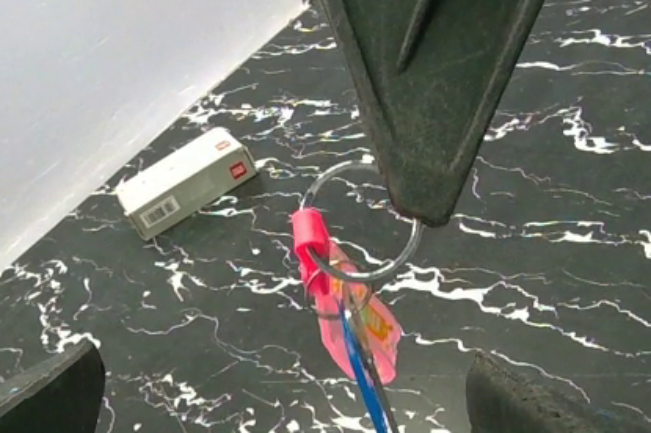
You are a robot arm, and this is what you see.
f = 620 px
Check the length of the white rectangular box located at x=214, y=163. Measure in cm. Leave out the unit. 10.9
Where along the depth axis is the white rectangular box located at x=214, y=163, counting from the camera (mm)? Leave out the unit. 515
